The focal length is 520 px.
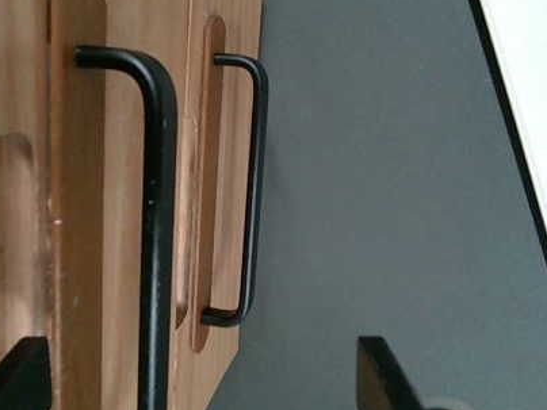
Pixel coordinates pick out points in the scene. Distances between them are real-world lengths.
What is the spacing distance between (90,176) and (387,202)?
0.981 ft

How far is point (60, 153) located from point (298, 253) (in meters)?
0.319

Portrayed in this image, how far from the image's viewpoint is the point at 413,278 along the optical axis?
441 mm

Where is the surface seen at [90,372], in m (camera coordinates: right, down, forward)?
(-0.066, 0.060, 0.187)

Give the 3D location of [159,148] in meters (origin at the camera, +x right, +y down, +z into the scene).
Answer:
(-0.036, -0.018, 0.160)

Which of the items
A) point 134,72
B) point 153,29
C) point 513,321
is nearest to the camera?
point 134,72

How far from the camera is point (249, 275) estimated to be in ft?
1.087

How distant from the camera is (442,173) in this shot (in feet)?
1.366

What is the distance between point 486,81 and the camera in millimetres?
393

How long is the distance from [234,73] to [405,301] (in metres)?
0.239

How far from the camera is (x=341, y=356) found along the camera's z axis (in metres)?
0.471

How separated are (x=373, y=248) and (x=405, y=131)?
0.325ft

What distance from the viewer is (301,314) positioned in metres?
0.469

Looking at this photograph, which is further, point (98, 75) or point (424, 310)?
point (424, 310)

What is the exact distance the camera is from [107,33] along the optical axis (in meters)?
0.178

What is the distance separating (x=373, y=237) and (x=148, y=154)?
1.004 ft

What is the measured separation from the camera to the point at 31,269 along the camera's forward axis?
156 mm

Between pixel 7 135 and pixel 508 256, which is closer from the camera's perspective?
pixel 7 135

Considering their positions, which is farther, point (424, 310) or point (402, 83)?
point (424, 310)

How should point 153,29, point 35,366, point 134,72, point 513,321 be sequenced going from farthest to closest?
point 513,321 > point 153,29 > point 134,72 > point 35,366

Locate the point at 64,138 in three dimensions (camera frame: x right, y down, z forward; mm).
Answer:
(-64, -20, 155)

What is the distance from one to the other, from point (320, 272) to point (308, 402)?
4.94 inches

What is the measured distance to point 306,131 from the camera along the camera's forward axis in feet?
1.408
